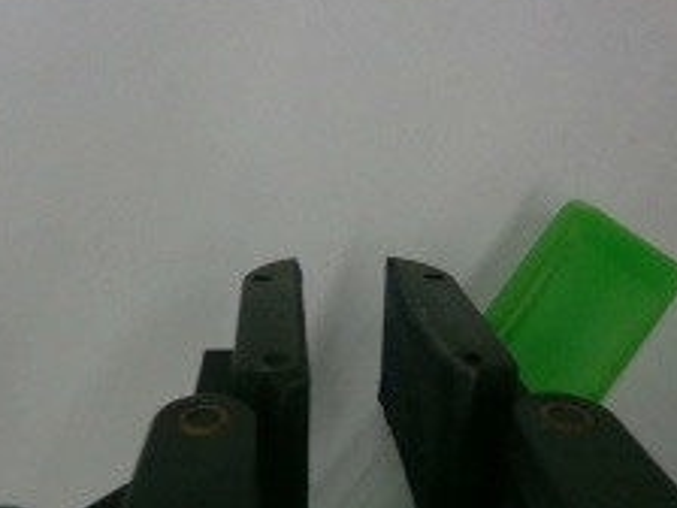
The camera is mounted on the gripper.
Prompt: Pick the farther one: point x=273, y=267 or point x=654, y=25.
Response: point x=654, y=25

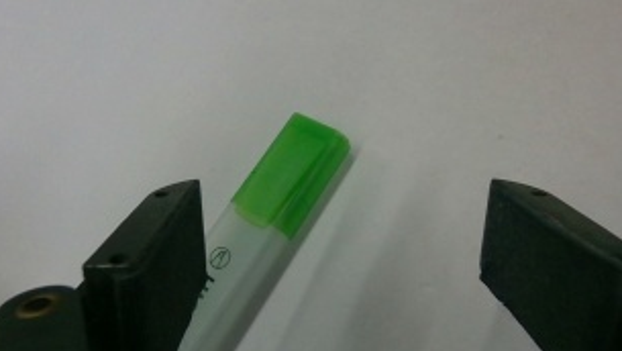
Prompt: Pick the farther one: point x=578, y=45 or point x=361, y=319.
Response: point x=578, y=45

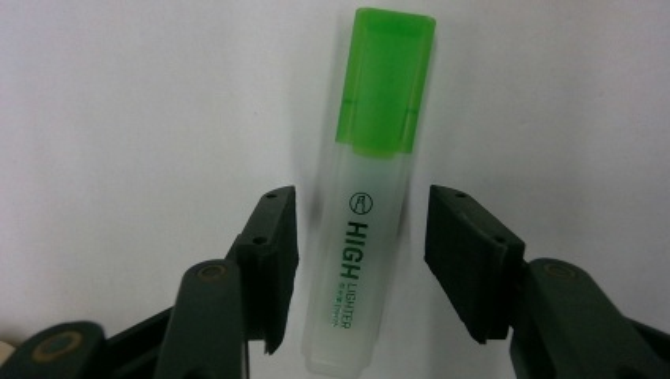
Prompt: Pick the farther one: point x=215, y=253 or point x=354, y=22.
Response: point x=215, y=253

